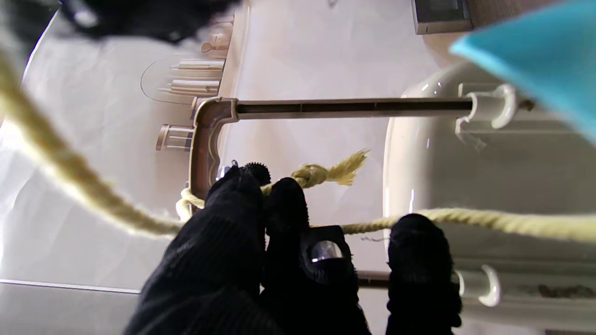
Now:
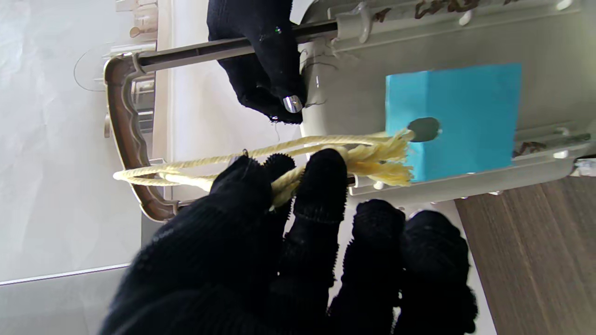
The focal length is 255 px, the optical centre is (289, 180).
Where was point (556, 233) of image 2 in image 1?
out of view
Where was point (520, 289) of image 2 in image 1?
out of view
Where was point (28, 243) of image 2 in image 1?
[58, 244]
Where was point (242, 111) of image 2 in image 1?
[302, 152]
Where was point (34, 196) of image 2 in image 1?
[76, 196]
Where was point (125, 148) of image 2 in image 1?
moved
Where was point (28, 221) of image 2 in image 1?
[64, 221]
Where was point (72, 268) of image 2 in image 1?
[93, 283]
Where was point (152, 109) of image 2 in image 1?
hidden
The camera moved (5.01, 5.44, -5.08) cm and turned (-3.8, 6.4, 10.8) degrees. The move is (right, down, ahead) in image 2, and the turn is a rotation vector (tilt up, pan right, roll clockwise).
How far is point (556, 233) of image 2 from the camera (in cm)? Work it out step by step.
Same point in image 1: out of view, so can't triangulate
Depth ≈ 27.9 cm
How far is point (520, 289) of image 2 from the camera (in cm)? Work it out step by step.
Same point in image 1: out of view, so can't triangulate
Depth ≈ 33.6 cm
